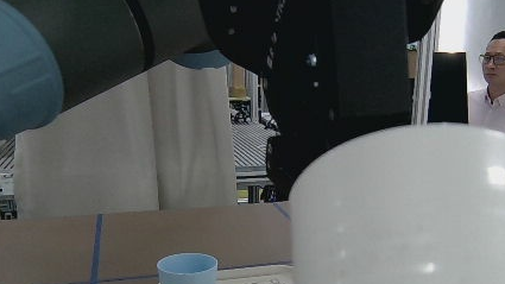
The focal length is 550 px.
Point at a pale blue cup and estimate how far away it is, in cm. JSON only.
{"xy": [188, 271], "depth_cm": 75.1}
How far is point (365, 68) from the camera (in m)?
0.209
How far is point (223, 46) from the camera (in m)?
0.288
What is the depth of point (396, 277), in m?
0.143
